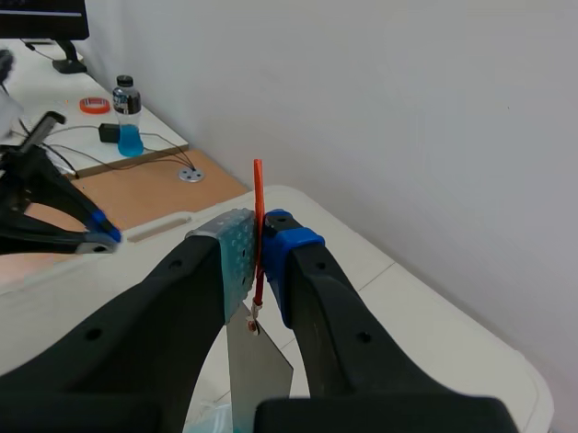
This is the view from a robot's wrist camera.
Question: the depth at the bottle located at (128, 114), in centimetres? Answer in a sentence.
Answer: From the viewpoint of this photo, the bottle located at (128, 114) is 97 centimetres away.

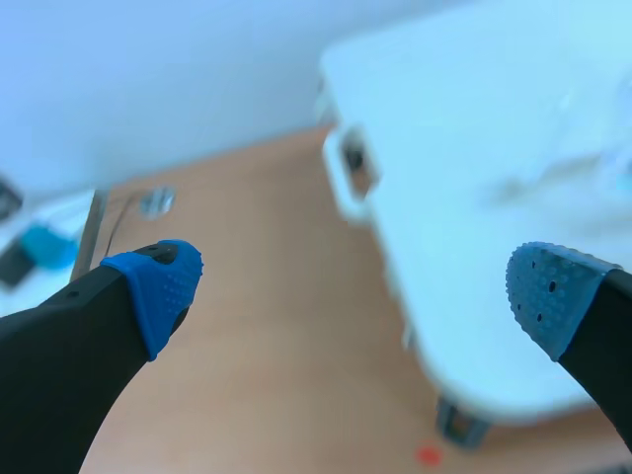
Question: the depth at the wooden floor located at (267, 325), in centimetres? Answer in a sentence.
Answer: From the viewpoint of this photo, the wooden floor located at (267, 325) is 56 centimetres away.

